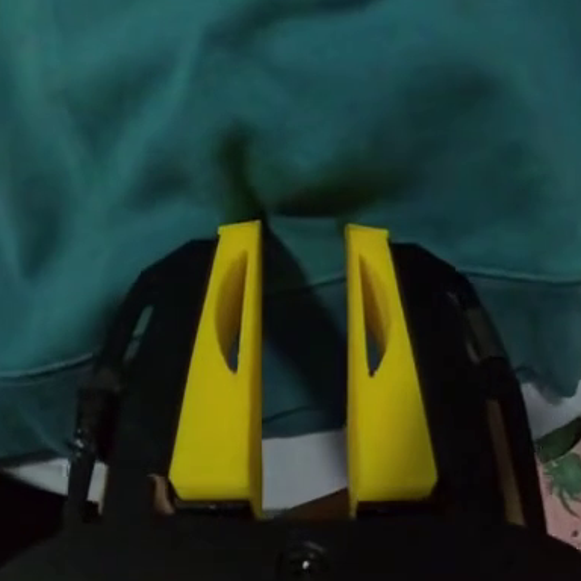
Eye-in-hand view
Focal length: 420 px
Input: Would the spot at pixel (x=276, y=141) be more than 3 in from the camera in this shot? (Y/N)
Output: Y
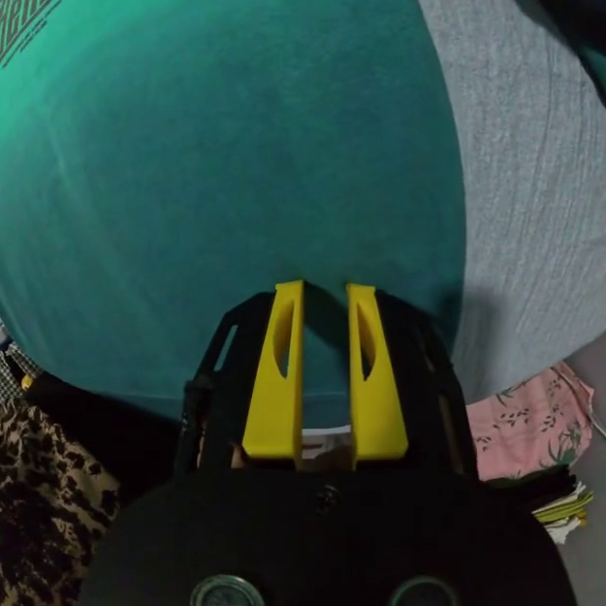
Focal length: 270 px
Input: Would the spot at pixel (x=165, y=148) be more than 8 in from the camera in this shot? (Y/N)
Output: N
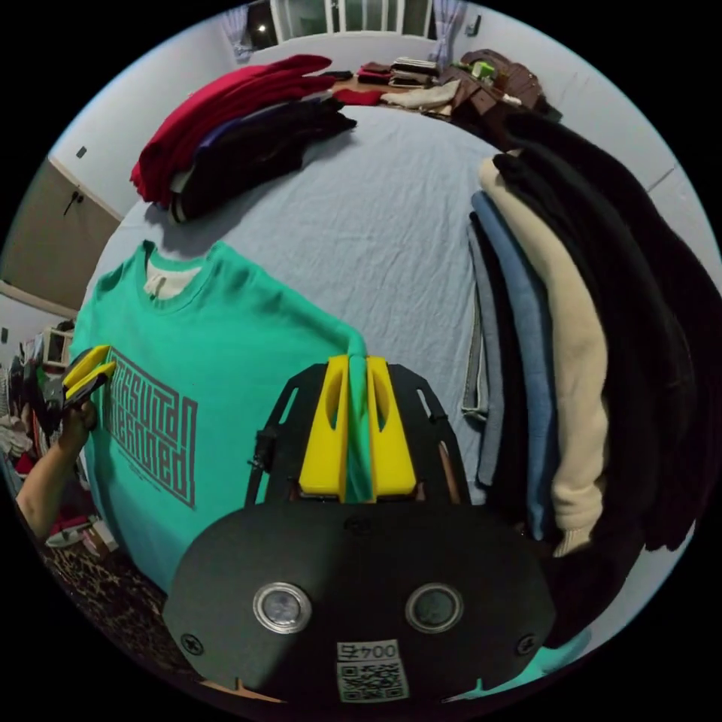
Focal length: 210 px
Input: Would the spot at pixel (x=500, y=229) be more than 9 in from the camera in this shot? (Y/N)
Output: N
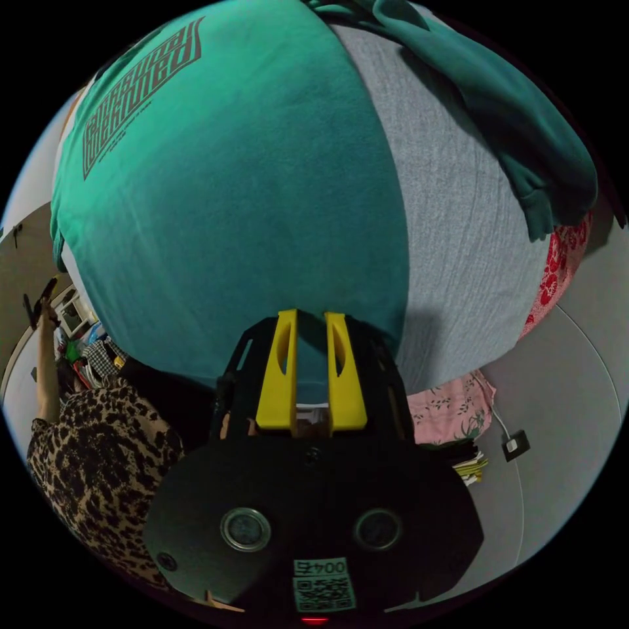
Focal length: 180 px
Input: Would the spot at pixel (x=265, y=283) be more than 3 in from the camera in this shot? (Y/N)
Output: Y
